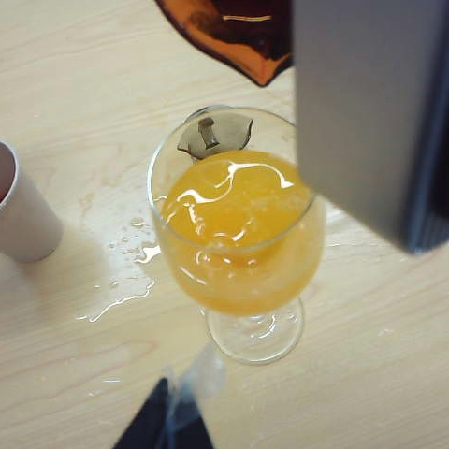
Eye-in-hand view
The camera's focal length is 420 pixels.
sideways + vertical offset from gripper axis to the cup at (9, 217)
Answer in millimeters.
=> left by 142mm, then down by 66mm
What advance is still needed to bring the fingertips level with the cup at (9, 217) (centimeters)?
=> about 20.9cm
